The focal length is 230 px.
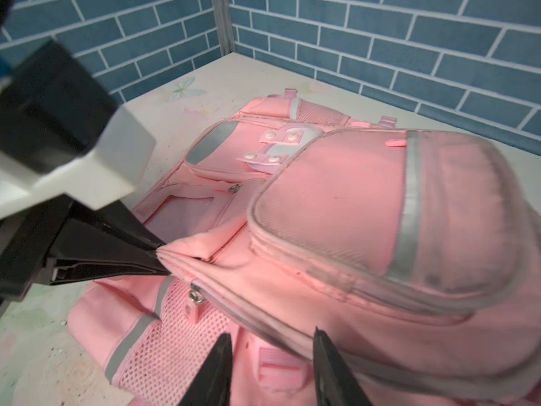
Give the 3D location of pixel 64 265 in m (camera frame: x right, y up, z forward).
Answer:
(-0.119, -0.034, 0.129)

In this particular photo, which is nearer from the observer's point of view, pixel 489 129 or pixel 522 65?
pixel 522 65

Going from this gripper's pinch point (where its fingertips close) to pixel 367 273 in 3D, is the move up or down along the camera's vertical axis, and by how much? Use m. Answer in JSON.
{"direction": "up", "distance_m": 0.021}

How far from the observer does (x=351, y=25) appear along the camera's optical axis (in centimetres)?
47.3

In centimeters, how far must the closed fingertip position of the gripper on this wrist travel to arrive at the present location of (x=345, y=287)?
4.9

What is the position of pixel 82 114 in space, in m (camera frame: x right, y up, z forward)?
(-0.065, 0.028, 0.079)

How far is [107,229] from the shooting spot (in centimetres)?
15.1

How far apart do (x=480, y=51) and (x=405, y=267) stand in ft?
1.434

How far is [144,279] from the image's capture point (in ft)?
0.635

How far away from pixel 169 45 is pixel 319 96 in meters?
0.422

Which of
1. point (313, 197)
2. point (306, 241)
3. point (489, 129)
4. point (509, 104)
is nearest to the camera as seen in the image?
point (306, 241)

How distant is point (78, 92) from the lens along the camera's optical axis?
0.080 meters

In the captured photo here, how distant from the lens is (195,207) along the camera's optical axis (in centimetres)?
23.3

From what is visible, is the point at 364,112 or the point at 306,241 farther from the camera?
the point at 364,112

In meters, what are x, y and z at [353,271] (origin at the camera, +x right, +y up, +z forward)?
(0.043, -0.033, 0.116)

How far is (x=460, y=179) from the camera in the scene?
0.159 meters

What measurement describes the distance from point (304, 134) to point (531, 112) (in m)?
0.369

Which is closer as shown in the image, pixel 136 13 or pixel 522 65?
pixel 522 65

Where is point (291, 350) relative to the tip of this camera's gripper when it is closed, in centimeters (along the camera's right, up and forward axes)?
(1.2, -1.1, 1.4)

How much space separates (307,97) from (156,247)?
1.462ft

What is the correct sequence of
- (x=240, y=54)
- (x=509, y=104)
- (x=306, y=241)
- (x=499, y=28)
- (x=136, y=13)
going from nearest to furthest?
1. (x=306, y=241)
2. (x=499, y=28)
3. (x=509, y=104)
4. (x=136, y=13)
5. (x=240, y=54)

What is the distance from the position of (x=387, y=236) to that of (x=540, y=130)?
443mm

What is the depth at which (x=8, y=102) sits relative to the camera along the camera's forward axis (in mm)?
66

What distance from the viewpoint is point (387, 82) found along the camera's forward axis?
48.4 centimetres

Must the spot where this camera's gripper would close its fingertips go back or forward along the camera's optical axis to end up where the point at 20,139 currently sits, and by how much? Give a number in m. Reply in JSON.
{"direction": "back", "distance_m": 0.019}

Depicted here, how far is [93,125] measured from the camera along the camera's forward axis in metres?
0.082

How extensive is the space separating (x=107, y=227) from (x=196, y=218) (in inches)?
3.17
